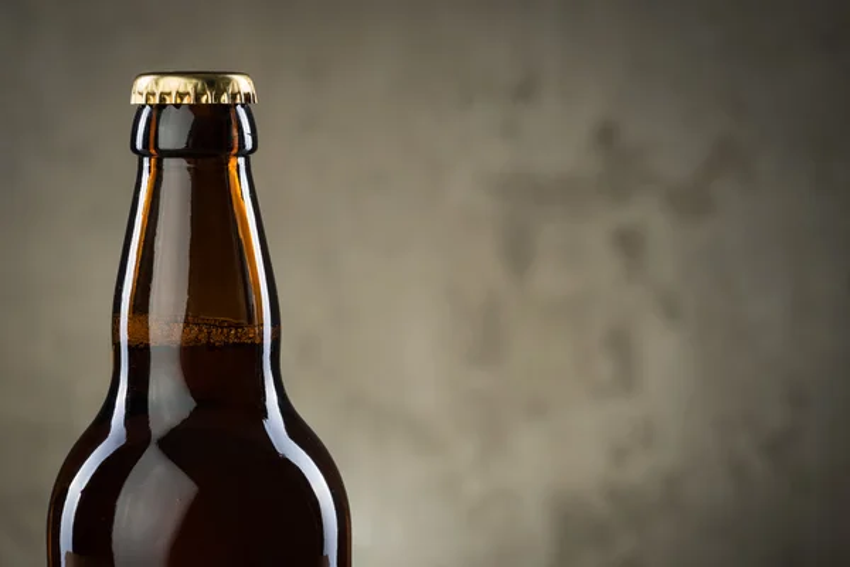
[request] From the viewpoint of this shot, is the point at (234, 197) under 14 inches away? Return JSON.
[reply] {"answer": false}
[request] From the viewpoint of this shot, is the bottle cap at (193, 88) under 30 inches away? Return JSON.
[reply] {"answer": true}
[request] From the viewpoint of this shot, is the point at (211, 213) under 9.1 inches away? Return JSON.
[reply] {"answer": false}
